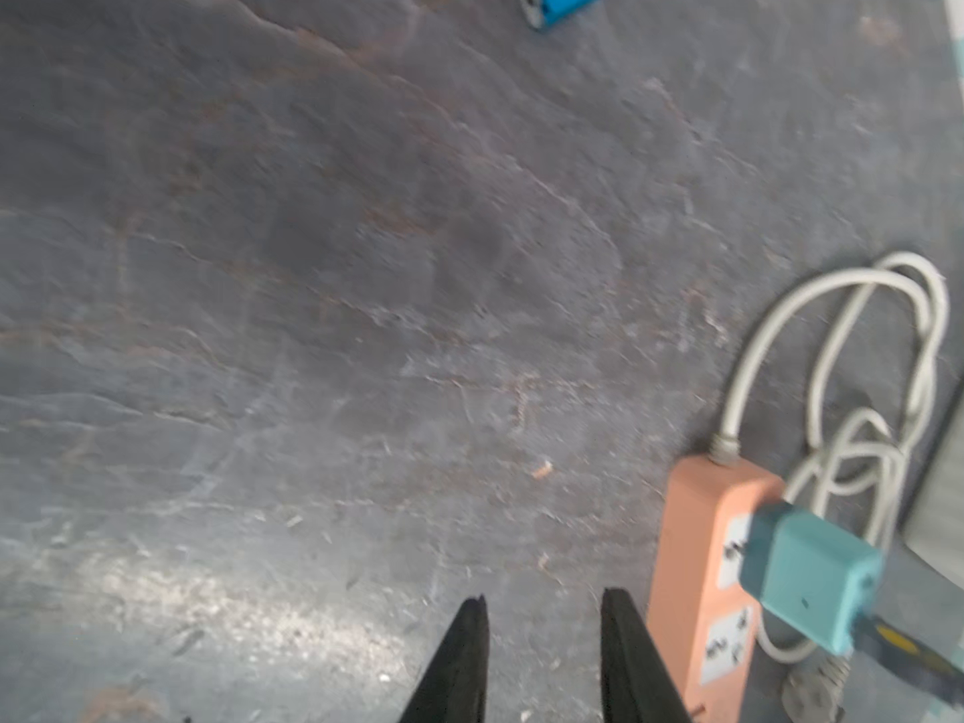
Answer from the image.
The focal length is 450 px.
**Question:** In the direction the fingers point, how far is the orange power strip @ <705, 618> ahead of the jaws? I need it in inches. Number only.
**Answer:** 2.9

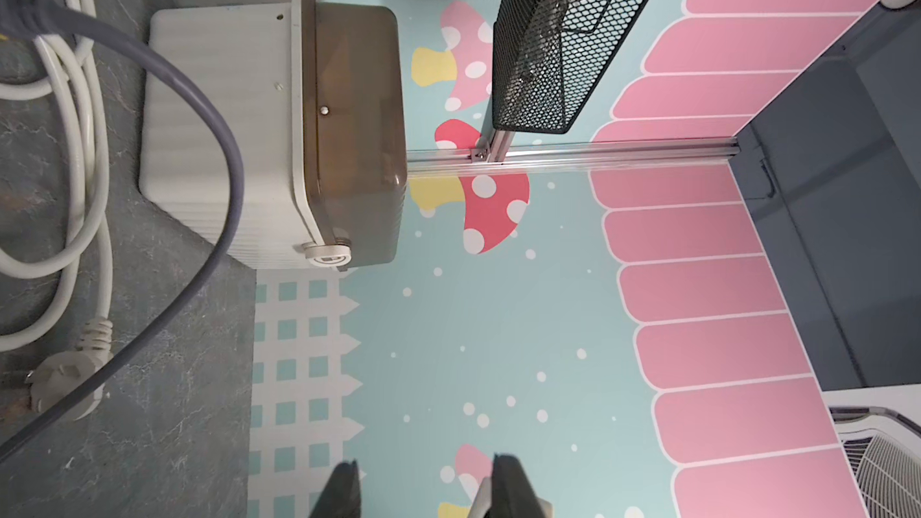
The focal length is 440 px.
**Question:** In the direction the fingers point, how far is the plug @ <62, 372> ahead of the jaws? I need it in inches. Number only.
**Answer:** 4.2

